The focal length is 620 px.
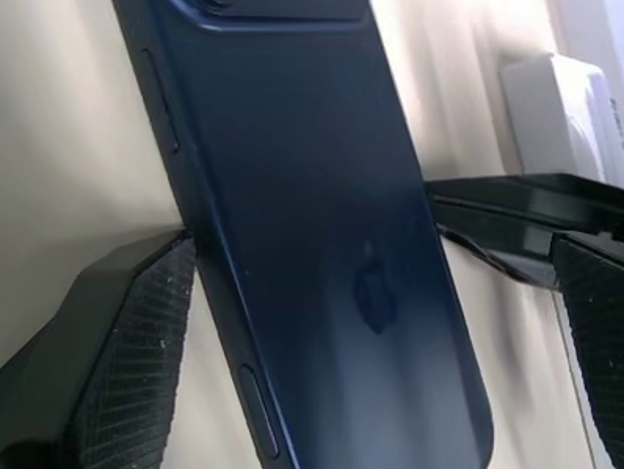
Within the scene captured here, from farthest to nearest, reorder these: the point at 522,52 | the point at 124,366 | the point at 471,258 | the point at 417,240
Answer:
the point at 522,52
the point at 471,258
the point at 417,240
the point at 124,366

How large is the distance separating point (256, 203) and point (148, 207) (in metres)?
0.018

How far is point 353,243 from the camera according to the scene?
0.125m

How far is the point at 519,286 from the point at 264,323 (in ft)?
0.455

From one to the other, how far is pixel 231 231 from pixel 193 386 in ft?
0.084

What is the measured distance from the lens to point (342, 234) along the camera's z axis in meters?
0.122

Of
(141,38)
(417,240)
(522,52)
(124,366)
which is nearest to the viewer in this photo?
(124,366)

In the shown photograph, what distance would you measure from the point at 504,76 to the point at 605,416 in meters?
0.175

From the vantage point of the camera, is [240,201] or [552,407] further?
[552,407]

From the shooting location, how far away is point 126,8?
0.097 meters

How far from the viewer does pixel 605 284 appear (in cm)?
8.5

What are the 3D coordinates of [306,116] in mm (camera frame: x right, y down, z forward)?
(-1, -23, 119)

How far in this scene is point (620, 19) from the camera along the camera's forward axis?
1.117 feet

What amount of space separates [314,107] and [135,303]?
0.200 ft

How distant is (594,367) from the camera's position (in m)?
0.090

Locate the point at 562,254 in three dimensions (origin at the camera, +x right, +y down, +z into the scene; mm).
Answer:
(41, 3, 101)

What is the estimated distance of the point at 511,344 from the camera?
20.2cm

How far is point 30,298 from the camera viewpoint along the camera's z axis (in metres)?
0.082

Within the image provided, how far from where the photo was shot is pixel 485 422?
15.7 centimetres

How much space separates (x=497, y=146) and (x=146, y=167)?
0.157 m

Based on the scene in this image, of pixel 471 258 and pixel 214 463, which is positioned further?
pixel 471 258

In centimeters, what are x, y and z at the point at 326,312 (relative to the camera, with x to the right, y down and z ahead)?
(0.3, 1.4, 11.4)

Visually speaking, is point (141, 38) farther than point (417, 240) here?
No
